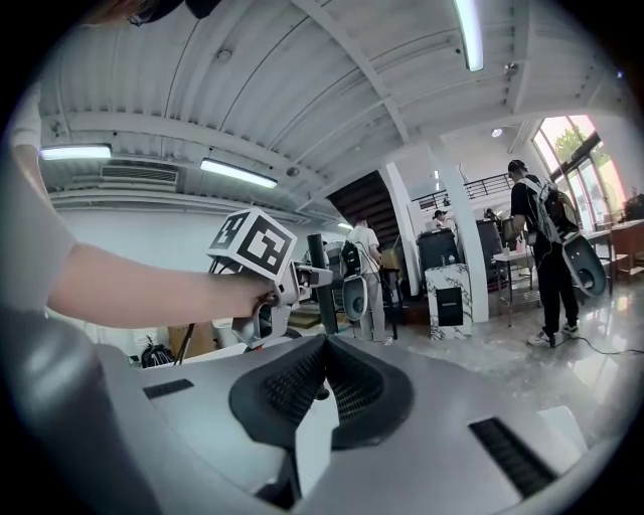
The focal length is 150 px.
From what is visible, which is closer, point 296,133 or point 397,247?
point 296,133

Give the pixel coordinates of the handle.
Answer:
[327,303]

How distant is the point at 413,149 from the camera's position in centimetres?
291.6

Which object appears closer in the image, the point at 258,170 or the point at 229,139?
the point at 229,139

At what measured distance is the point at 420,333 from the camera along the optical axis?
7.871ft

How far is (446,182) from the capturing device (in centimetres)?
246.7

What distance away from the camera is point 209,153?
2423mm

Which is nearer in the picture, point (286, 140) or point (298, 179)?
point (286, 140)

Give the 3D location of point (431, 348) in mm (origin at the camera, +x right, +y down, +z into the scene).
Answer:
(1629, 1513, 1831)

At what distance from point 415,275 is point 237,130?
4821 millimetres

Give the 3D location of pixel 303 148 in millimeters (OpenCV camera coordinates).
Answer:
(-515, -2357, 3085)

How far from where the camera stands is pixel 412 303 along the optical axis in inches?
118.99

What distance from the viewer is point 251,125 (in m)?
2.20

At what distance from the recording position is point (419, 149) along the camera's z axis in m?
2.89

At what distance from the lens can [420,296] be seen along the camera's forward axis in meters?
3.09

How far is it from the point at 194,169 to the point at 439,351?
5.94 metres

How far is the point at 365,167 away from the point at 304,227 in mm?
3502

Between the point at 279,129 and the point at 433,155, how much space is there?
3.28 metres
